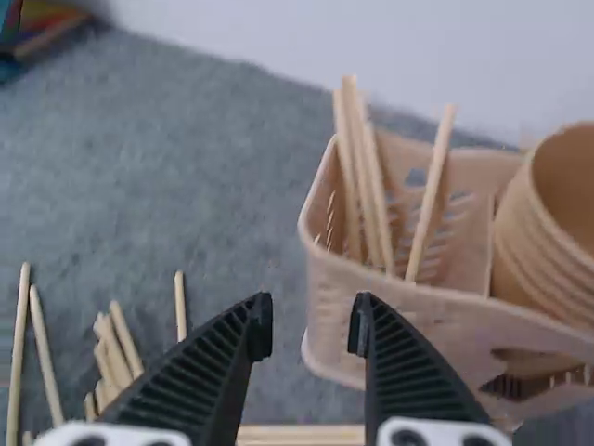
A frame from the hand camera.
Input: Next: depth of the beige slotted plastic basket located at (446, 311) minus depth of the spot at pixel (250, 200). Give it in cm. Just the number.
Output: -20.7
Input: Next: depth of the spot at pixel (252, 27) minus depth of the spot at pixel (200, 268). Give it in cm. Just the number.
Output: 12.8
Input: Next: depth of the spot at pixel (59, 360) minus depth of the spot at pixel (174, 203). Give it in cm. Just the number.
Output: -7.7
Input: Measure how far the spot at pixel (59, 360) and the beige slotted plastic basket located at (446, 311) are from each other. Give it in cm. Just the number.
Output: 25.4
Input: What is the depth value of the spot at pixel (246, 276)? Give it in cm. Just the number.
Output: 31.6
